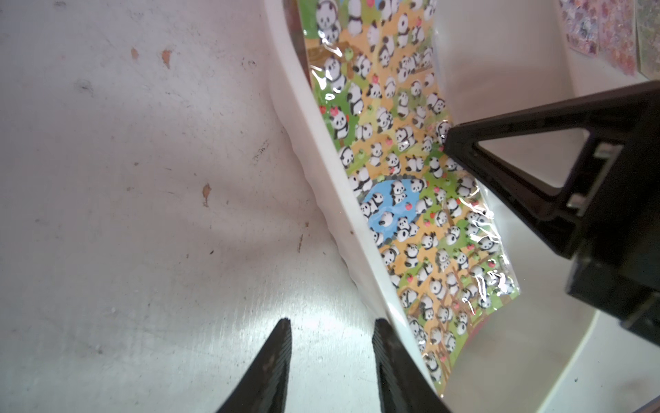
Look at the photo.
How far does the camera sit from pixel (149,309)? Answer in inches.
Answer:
About 4.3 in from the camera.
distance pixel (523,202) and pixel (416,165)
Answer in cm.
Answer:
roughly 6.0 cm
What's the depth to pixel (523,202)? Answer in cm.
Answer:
Its depth is about 12.6 cm.
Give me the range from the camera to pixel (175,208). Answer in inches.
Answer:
Pixel (175,208) sits about 4.5 in away.
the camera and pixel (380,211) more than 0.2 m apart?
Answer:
no
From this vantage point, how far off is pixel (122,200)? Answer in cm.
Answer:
About 10.5 cm.
